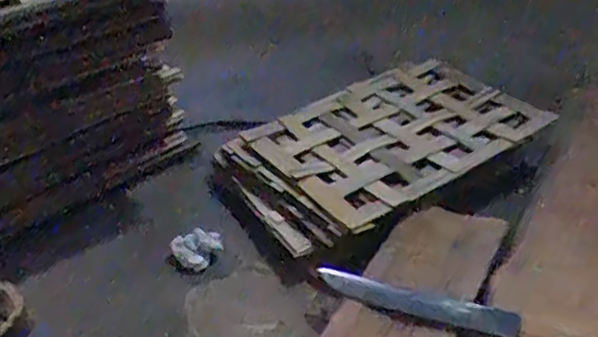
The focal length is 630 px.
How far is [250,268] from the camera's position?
2.375ft

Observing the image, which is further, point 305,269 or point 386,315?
point 305,269

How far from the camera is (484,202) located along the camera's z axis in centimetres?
79.4

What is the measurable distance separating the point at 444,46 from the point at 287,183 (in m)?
0.298

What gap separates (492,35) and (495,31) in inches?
0.88

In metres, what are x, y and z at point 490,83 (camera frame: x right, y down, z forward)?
(0.255, -0.114, 0.838)

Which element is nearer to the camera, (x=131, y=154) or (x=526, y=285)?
(x=526, y=285)

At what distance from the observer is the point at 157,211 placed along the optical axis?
75.5 centimetres

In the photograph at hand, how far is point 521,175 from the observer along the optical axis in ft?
2.459

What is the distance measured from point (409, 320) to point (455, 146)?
0.286 metres

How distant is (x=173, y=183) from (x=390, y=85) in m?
0.352

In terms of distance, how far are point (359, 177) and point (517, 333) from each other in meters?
0.259

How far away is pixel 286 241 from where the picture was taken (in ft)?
2.374

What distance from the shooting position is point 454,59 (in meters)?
0.867

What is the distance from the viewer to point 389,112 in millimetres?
875

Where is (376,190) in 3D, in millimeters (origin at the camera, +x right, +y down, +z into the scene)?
(91, 25, 737)

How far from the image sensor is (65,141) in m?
0.721

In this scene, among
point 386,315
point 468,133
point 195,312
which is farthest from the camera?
point 468,133

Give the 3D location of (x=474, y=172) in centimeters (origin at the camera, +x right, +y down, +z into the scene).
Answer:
(21.2, 0.4, 76.1)

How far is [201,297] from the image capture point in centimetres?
70.3

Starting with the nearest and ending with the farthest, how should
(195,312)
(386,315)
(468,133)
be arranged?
(386,315) < (195,312) < (468,133)

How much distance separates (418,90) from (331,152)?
19.9cm

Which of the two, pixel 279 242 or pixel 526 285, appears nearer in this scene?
pixel 526 285
